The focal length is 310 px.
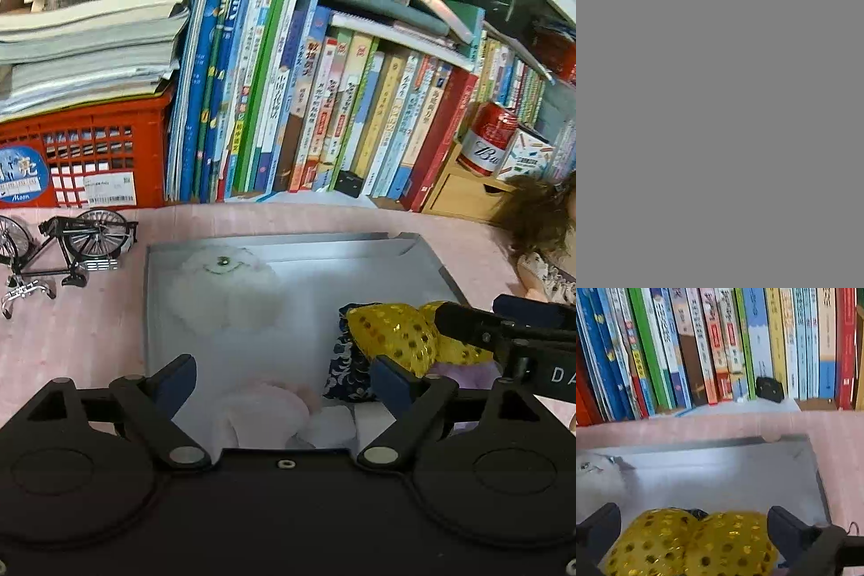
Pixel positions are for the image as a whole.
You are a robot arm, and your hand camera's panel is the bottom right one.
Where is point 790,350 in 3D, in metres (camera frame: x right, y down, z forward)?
(0.095, -0.109, 0.397)

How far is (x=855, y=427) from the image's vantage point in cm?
36.1

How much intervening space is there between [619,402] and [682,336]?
5.39 inches

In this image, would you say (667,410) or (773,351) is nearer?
(773,351)

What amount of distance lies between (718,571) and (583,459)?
22.4 cm

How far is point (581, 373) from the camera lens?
0.40 meters

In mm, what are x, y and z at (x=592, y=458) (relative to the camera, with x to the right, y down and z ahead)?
(-138, 29, 315)

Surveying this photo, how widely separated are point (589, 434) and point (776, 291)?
0.32 metres

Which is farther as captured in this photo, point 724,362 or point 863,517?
point 724,362

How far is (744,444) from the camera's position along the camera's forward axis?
0.32 meters

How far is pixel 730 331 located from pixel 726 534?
283mm

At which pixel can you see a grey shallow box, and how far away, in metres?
(721, 469), 0.324 metres

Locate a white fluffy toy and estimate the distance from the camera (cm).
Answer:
(593, 479), 28.7 cm

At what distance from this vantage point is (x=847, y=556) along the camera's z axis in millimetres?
82

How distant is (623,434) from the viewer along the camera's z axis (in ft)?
1.35

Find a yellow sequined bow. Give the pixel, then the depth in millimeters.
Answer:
(692, 553), 174 millimeters

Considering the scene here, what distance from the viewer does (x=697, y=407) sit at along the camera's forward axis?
0.45 metres

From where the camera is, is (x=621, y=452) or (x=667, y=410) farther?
(x=667, y=410)

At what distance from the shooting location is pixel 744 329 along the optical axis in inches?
15.20

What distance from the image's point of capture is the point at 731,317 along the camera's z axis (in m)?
0.37
